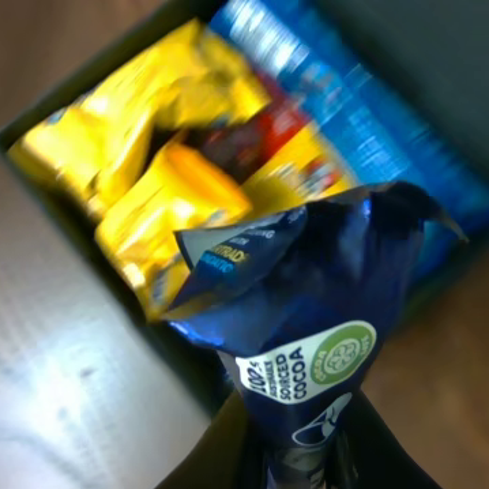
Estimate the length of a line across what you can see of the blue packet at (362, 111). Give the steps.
Actual size ≈ 3.8 cm
Opposite edges: (332, 143), (386, 87)
Size in pixels = √((386 - 332)² + (143 - 87)²) = 78 px
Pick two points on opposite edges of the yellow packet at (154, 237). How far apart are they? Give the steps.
Actual size ≈ 6.5 cm
Opposite edges: (122, 275), (215, 168)
Size in pixels = √((215 - 122)² + (275 - 168)²) = 142 px
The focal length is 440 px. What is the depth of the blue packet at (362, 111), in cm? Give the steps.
Depth = focal length × actual size / size in pixels = 440 × 3.8 / 78 = 21.4 cm
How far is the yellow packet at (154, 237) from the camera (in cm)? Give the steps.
Depth = focal length × actual size / size in pixels = 440 × 6.5 / 142 = 20.1 cm
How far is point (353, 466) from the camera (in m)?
0.062
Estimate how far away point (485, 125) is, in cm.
20.5
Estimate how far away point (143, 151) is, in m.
0.215
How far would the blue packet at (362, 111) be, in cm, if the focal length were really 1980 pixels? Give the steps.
Depth = focal length × actual size / size in pixels = 1980 × 3.8 / 78 = 96.5 cm
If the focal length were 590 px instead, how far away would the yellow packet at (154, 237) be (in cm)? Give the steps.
Depth = focal length × actual size / size in pixels = 590 × 6.5 / 142 = 27.0 cm
